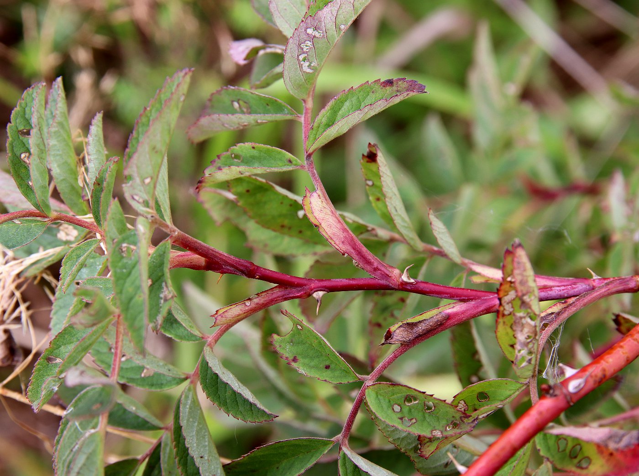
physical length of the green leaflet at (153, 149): 1.1in
